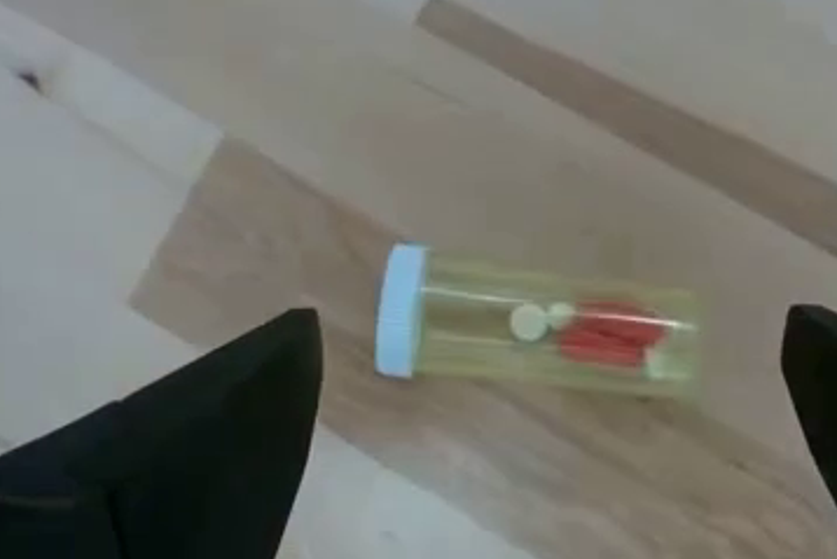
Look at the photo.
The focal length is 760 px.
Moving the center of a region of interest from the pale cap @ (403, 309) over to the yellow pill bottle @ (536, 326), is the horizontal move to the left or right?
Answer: right
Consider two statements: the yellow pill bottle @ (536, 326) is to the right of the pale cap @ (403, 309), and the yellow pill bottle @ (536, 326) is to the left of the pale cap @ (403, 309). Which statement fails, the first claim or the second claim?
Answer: the second claim
